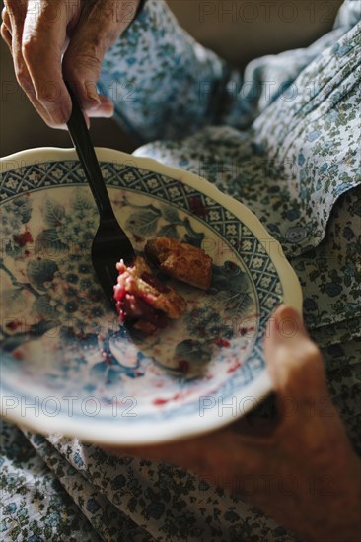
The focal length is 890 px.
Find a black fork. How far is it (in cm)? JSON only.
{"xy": [108, 224], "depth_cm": 53.5}
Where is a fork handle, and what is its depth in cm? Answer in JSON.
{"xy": [88, 157], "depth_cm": 53.5}
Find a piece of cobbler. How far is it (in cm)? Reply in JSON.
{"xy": [145, 299], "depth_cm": 48.5}
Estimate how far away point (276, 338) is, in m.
0.437
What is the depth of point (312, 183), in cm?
57.3
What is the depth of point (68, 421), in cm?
42.1
